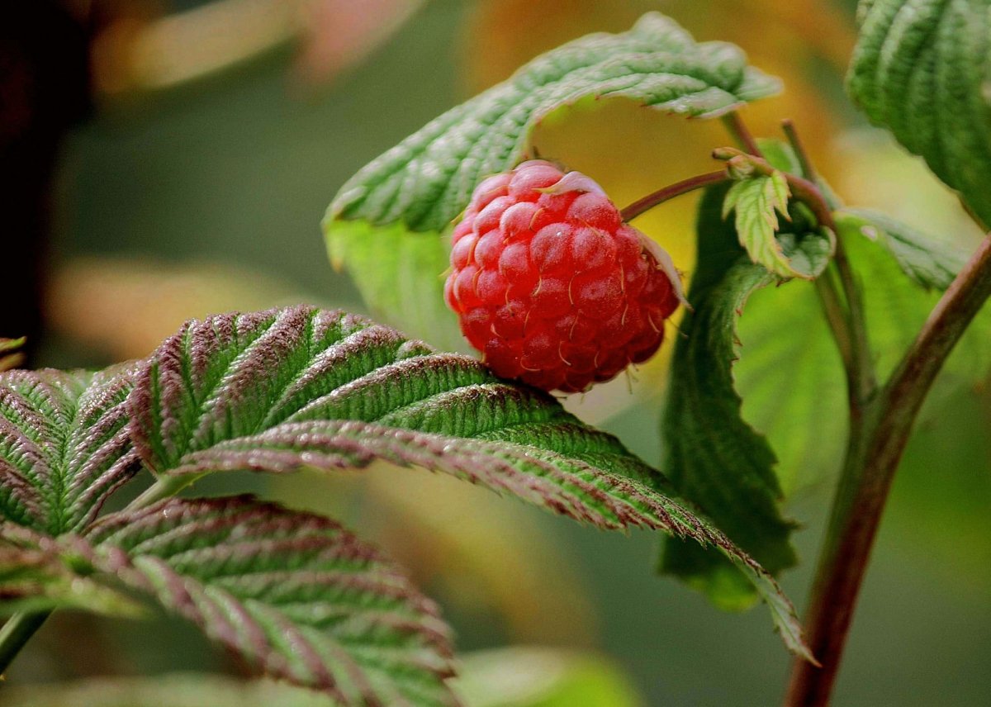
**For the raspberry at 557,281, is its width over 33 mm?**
Nope.

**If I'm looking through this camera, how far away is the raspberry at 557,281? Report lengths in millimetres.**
107 mm.

